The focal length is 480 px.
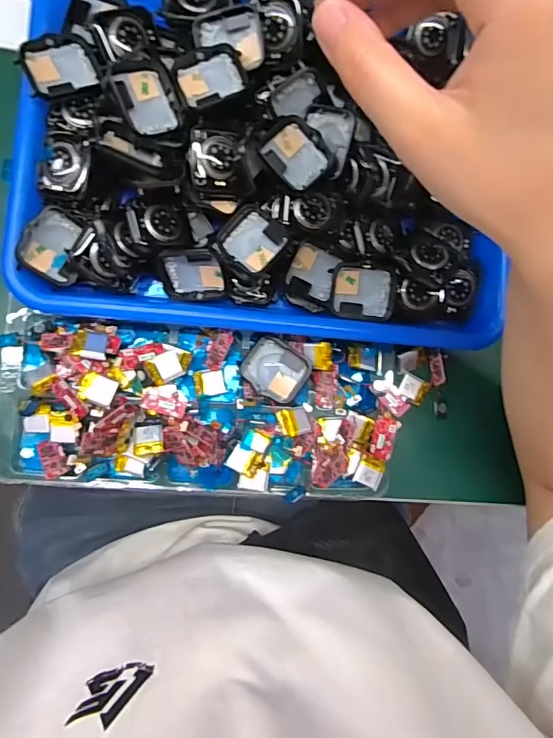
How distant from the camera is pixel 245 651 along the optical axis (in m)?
0.249

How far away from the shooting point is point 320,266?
32.2 centimetres

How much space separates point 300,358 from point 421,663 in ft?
0.622

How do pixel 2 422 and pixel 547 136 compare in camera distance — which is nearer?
pixel 547 136

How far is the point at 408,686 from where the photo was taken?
0.767 feet

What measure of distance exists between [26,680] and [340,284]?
27.4cm

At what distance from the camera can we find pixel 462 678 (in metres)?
0.245

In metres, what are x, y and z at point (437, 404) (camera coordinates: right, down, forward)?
(0.118, 0.026, 0.354)

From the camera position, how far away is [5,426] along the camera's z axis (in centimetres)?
31.0

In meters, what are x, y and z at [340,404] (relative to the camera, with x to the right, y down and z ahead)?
(0.044, 0.025, 0.332)

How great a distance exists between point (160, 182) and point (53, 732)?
0.280 m

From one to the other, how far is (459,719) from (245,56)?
38.1cm

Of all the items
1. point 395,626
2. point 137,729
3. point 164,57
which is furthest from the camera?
point 164,57

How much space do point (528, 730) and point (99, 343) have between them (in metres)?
0.303

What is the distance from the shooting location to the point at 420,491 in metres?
0.351

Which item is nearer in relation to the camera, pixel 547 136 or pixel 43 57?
pixel 547 136

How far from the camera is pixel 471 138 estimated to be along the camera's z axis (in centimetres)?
15.9

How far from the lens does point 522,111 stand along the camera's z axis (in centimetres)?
15.0

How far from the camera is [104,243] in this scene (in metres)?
0.287

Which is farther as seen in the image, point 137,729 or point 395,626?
point 395,626

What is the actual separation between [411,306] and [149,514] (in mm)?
333

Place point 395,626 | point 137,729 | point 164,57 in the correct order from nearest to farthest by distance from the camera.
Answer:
point 137,729
point 395,626
point 164,57

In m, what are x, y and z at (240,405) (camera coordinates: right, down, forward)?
(-0.024, 0.024, 0.322)
